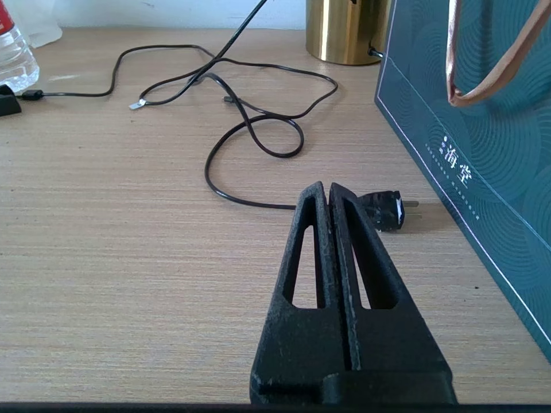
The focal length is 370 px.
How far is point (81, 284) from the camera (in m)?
0.261
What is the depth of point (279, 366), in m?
0.069
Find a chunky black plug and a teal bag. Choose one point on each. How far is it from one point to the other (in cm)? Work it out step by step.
Chunky black plug: pixel (383, 209), depth ≈ 28.5 cm
Teal bag: pixel (530, 172), depth ≈ 21.0 cm
Difference across the image ≈ 7.0 cm
Depth difference = 28.5 - 21.0 = 7.5 cm
Distance = sqrt(difference across the image^2 + depth difference^2) = sqrt(7.0^2 + 7.5^2) = 10.3 cm
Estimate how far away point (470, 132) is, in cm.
25.7
